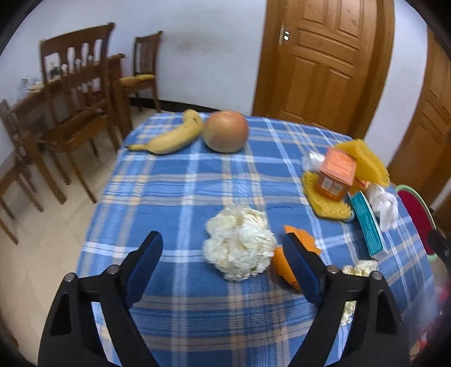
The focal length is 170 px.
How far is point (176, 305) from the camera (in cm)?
11.8
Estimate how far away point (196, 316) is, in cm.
11.3
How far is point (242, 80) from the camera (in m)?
1.215
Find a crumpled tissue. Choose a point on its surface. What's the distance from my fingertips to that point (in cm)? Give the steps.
Where the fingertips would meet: at (223, 232), depth ≈ 13.1 cm
Crumpled tissue: at (240, 241), depth ≈ 12.2 cm
Forward = object depth − fingertip depth = 12.2 − 13.1 = -0.9 cm
Right of the fingertips ≈ 1.2 cm
Down from the fingertips ≈ 0.5 cm
Distance = √(forward² + right² + down²) = √((-0.9)² + 1.2² + 0.5²) = 1.6 cm
